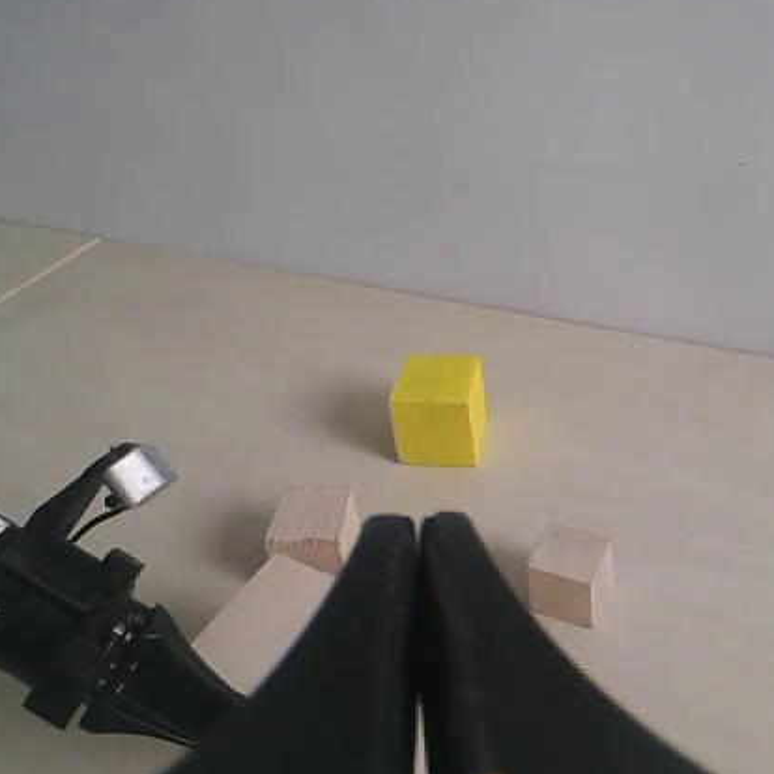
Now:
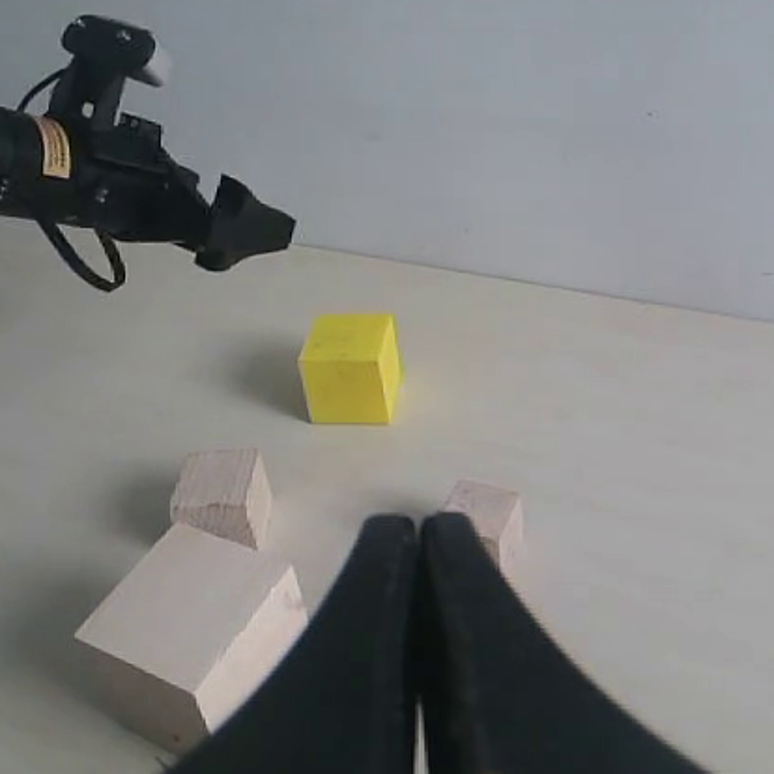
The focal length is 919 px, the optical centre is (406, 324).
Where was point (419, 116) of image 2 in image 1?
[509, 165]
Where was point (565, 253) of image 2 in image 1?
[653, 300]
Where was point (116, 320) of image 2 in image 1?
[212, 360]
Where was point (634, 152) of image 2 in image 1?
[726, 200]
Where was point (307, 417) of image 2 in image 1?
[396, 458]
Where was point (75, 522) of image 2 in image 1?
[173, 553]
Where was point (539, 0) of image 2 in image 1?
[631, 53]
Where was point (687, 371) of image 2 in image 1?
out of view
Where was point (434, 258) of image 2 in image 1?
[520, 304]
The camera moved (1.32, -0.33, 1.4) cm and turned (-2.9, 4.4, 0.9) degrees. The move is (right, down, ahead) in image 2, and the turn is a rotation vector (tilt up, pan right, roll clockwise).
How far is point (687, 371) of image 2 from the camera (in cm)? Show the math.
In image 1: out of view, so can't triangulate
Depth ≈ 68.2 cm
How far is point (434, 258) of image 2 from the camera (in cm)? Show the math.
In image 1: (520, 304)
Lens distortion: small
With the camera's turn undone = (520, 304) rotated by (2.9, -4.4, -0.9) degrees = (448, 256)
Shift in x = 448 − 434 = 14 px
Pixels from centre = 448 − 406 = 42 px
Depth = (focal length × move right − pixels from centre × move ahead) / shift = (919 × 1.32 − 42 × 1.4) / 14 = (1213.08 − 58.8) / 14 = 1154.28 / 14 = 82.4 cm
